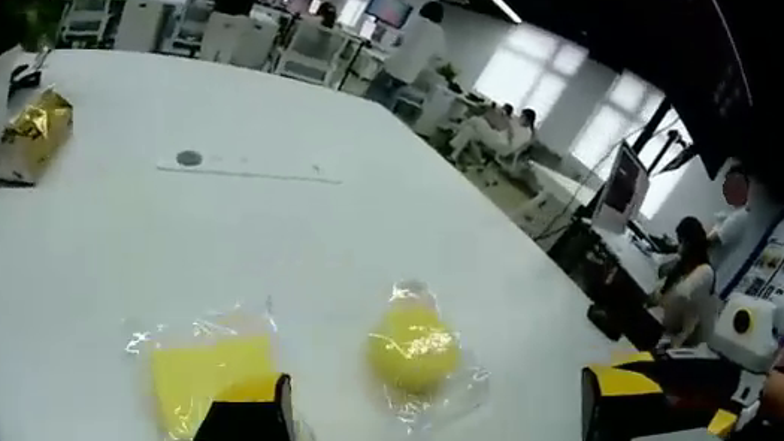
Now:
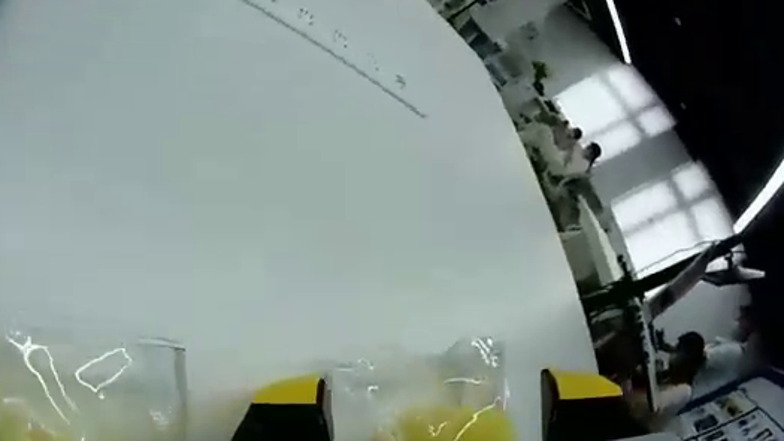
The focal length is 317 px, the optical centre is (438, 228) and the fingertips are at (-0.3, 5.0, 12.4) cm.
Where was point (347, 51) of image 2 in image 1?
[276, 168]
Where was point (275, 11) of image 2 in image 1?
[223, 167]
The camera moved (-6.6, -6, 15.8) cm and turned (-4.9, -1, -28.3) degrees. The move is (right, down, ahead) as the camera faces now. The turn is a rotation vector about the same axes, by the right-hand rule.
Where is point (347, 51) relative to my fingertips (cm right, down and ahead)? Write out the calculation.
Same point in image 1: (276, 168)
Lens distortion: too large to triangulate
Depth ≈ 25.4 cm
Right of the camera ≈ -8.5 cm
Down from the camera ≈ -16.5 cm
Offset = (right, down, depth) − fingertips = (-8.5, -16.5, 25.4) − (-0.3, 5.0, 12.4) = (-8.2, -21.5, 13.0) cm
Is that point where the fingertips would close? no
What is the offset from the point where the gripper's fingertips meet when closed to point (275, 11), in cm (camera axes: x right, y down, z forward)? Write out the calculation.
Same point in image 1: (223, 167)
Lens distortion: too large to triangulate
Depth ≈ 18.7 cm
Right of the camera ≈ -13.3 cm
Down from the camera ≈ -17.7 cm
Offset = (right, down, depth) − fingertips = (-13.3, -17.7, 18.7) − (-0.3, 5.0, 12.4) = (-13.0, -22.7, 6.3) cm
Is that point where the fingertips would close? no
